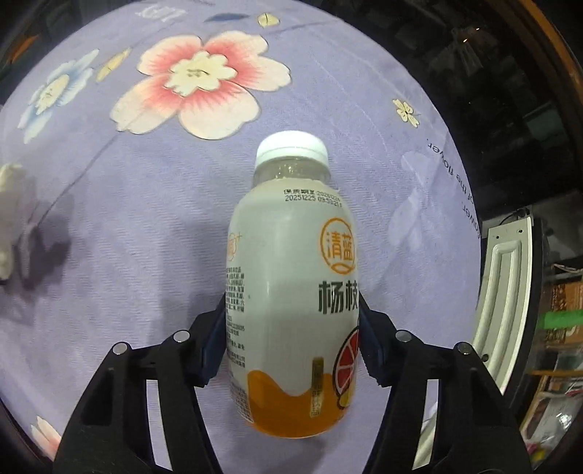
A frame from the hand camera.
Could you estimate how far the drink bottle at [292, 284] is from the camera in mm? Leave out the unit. 76
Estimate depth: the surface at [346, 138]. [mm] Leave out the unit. 177
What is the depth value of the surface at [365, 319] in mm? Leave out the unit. 87
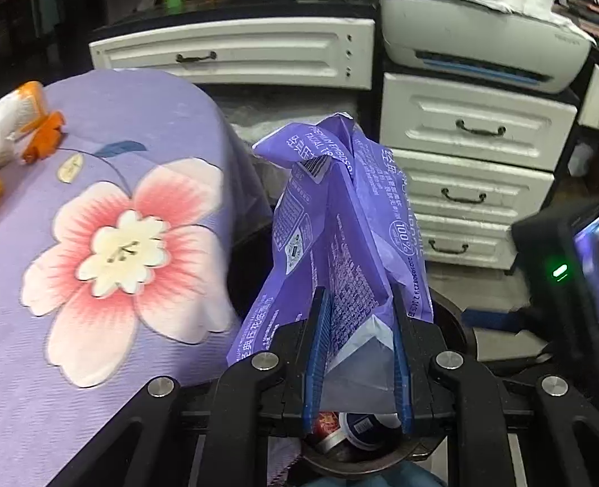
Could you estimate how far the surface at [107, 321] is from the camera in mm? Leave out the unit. 152
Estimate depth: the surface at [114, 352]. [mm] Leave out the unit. 141
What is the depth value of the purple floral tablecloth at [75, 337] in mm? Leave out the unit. 146
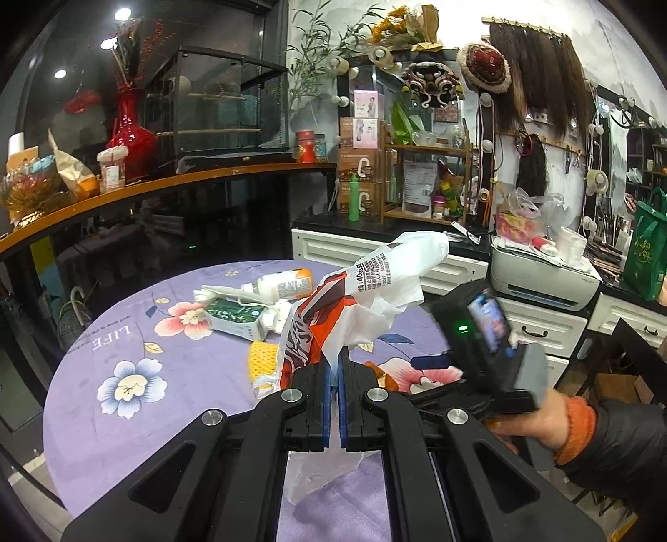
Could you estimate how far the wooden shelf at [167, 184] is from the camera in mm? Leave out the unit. 570
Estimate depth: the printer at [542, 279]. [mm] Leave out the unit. 594
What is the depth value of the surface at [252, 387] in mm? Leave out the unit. 315
